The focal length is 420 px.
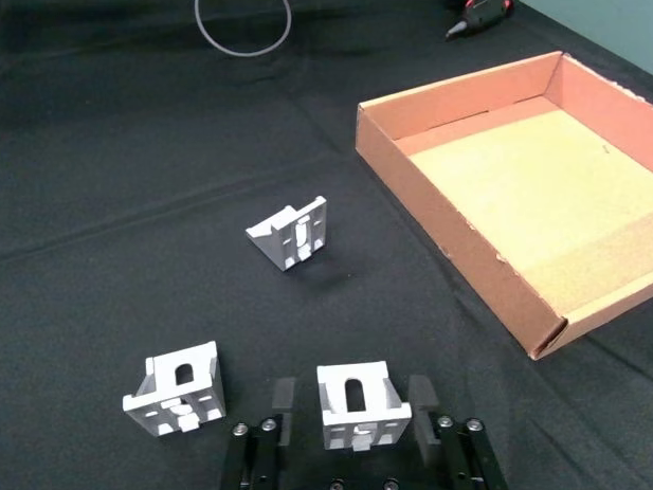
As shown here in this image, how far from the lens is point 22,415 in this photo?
0.197 meters

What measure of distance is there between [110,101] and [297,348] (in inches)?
11.44

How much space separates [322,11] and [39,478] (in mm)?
505

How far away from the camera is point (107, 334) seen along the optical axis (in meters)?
0.225

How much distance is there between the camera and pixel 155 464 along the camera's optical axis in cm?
18.5

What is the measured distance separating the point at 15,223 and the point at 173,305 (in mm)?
134

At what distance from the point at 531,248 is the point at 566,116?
168 millimetres

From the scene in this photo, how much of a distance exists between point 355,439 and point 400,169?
6.76 inches

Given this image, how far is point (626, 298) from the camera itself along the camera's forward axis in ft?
0.678

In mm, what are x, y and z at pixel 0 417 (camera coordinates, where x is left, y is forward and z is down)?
(157, 196, 83)

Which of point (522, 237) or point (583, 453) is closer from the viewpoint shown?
point (583, 453)

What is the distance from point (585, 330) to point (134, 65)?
43.4 centimetres

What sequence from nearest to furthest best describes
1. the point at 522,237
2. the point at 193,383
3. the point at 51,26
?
1. the point at 193,383
2. the point at 522,237
3. the point at 51,26

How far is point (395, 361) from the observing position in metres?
0.219

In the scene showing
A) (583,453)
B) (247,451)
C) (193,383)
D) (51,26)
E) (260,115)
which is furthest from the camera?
(51,26)

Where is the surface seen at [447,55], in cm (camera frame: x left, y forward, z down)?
(-12.5, 43.4, -19.7)

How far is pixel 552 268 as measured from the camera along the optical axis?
0.861ft

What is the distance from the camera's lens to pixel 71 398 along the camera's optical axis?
203 mm

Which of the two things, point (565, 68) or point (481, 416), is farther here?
point (565, 68)

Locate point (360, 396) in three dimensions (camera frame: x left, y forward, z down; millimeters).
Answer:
(-17, 204, 74)

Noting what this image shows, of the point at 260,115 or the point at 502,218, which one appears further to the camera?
the point at 260,115

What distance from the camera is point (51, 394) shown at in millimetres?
204

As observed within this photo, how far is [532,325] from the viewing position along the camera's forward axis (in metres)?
0.213
